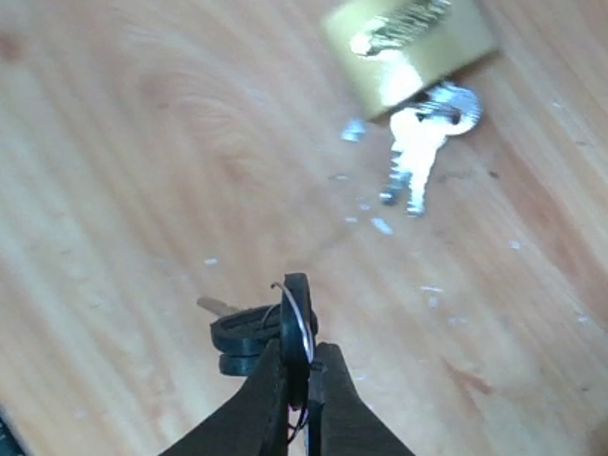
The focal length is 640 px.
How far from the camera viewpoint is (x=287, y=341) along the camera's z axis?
0.132 meters

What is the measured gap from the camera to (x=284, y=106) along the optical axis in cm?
27.7

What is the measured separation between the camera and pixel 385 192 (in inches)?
10.46

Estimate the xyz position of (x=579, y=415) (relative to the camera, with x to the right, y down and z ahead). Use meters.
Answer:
(0.111, 0.076, 0.246)

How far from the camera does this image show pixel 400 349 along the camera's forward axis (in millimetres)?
266

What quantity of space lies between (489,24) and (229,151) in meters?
0.120

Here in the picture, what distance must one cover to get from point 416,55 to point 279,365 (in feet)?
0.528

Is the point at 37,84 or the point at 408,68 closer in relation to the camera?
the point at 408,68

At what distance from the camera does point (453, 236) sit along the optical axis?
0.259 meters

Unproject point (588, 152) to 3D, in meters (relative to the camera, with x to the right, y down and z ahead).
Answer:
(0.111, -0.029, 0.244)

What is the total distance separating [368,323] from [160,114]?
132 millimetres

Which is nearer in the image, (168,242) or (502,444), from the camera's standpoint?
(502,444)

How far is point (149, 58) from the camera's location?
29.3 cm

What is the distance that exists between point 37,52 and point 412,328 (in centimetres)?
21.5

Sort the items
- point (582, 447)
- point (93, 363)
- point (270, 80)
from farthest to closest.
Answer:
point (93, 363) → point (270, 80) → point (582, 447)

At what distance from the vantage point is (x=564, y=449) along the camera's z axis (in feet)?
0.815

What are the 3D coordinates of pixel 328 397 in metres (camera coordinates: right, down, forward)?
(0.004, 0.028, 0.103)

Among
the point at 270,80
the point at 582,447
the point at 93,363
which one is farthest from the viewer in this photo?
the point at 93,363

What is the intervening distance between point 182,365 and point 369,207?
0.113 metres

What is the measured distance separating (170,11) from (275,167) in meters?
0.084

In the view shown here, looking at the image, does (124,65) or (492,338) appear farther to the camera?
(124,65)

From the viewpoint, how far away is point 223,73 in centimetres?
28.4

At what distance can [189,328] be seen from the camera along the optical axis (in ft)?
0.957
